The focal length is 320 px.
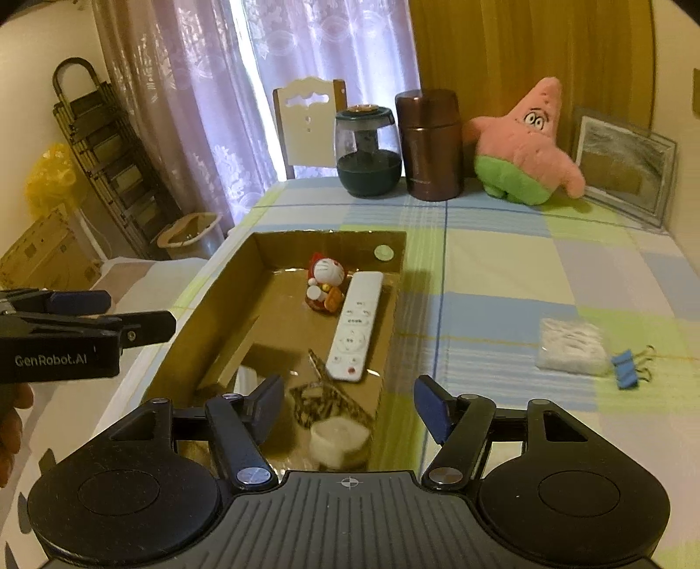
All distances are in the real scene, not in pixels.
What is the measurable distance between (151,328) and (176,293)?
0.89 metres

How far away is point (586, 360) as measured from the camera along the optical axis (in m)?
0.26

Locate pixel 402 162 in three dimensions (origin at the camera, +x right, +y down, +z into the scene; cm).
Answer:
(10.0, -26.3, 56.9)

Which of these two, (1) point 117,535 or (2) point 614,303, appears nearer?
(1) point 117,535

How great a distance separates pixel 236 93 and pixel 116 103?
1019mm

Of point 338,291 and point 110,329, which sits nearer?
point 110,329

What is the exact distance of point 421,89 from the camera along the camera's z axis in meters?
0.49

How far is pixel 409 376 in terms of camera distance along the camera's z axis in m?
0.32

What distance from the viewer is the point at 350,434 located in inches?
9.66

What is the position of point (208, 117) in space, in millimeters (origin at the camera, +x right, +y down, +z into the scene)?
(-753, -993, 1438)

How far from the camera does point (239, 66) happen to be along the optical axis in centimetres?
120.6

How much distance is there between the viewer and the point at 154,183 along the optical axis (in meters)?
1.84

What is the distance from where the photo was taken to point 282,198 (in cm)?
65.1

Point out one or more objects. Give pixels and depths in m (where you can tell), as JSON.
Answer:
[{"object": "white bag", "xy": [571, 345], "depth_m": 0.269}, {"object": "dark glass jar", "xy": [367, 151]}, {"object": "blue binder clip", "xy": [628, 370]}, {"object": "brown flask", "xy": [431, 144], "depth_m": 0.490}, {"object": "pink starfish plush", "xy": [527, 144], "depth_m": 0.420}, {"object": "white remote", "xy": [355, 326], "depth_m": 0.351}]

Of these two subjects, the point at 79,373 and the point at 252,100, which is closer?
the point at 79,373

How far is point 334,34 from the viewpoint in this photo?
1.06 metres

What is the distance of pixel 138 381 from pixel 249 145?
4.998 feet

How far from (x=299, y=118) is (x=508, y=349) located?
125.2 centimetres
